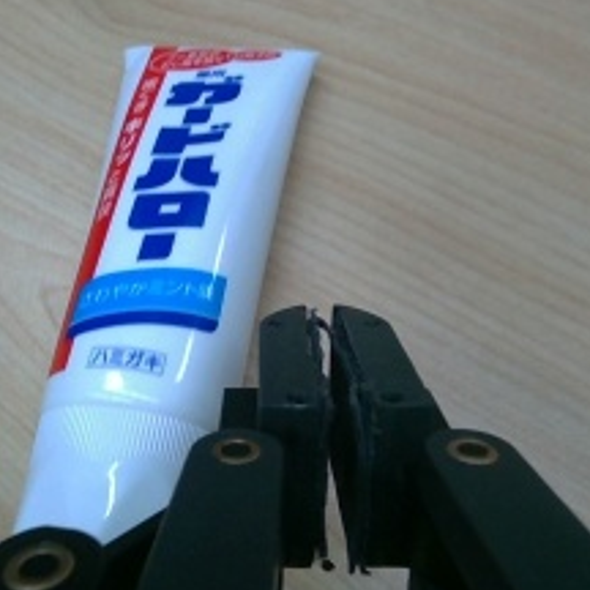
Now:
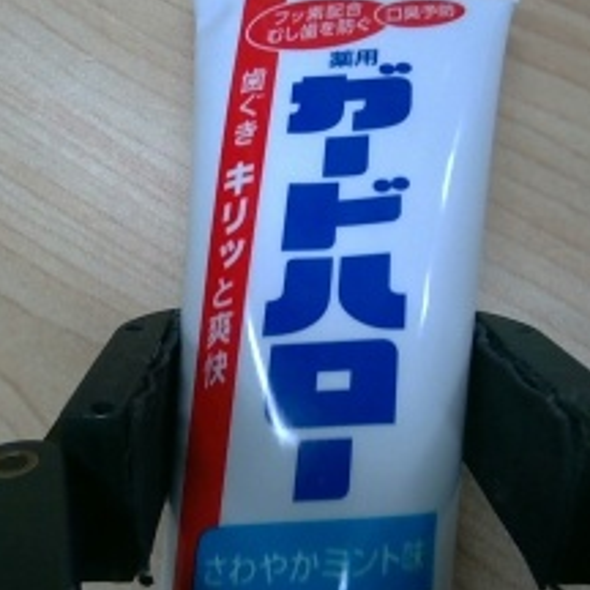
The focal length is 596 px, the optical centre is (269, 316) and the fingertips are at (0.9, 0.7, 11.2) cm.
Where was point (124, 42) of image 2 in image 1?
[82, 85]
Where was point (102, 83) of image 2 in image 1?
[66, 107]
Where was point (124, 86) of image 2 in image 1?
[78, 107]
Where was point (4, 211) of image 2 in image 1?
out of view
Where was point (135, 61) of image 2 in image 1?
[86, 94]
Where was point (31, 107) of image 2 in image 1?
[19, 120]
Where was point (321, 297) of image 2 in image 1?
[171, 173]
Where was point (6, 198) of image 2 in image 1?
out of view
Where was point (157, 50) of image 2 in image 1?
[100, 89]
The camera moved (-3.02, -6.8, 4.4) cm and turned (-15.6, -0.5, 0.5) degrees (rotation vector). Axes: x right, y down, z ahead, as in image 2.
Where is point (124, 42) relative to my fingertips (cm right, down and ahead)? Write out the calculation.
In image 1: (82, 85)
Lens distortion: small
Corrected for the turn = (82, 85) rotated by (15.6, 0.5, -0.5) degrees = (55, -126)
Shift in y = -126 - 42 = -168 px
Pixels from centre = -126 - 316 = -442 px
Depth = (focal length × move down - pixels from centre × move ahead) / shift = (596 × (-6.8) - (-442) × 4.4) / (-168) = (-4052.8 - (-1944.8)) / (-168) = -2108 / (-168) = 12.5 cm
Right of the camera = (x - centre x) × depth / focal length = (124 - 269) × 12.5 / 596 = -3.0 cm
Down from the camera = (y - centre y) × depth / focal length = (42 - 316) × 12.5 / 596 = -5.7 cm
Offset = (right, down, depth) - fingertips = (-3.0, -5.7, 12.5) - (0.9, 0.7, 11.2) = (-3.9, -6.4, 1.3) cm
Between the fingers? no
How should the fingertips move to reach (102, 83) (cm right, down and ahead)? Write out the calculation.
In image 1: (66, 107)
Lens distortion: small
Corrected for the turn = (66, 107) rotated by (15.6, 0.5, -0.5) degrees = (39, -97)
Shift in y = -97 - 83 = -180 px
Pixels from centre = -97 - 316 = -413 px
Depth = (focal length × move down - pixels from centre × move ahead) / shift = (596 × (-6.8) - (-413) × 4.4) / (-180) = (-4052.8 - (-1817.2)) / (-180) = -2235.6 / (-180) = 12.4 cm
Right of the camera = (x - centre x) × depth / focal length = (102 - 269) × 12.4 / 596 = -3.5 cm
Down from the camera = (y - centre y) × depth / focal length = (83 - 316) × 12.4 / 596 = -4.8 cm
Offset = (right, down, depth) - fingertips = (-3.5, -4.8, 12.4) - (0.9, 0.7, 11.2) = (-4.4, -5.5, 1.2) cm
Between the fingers? no
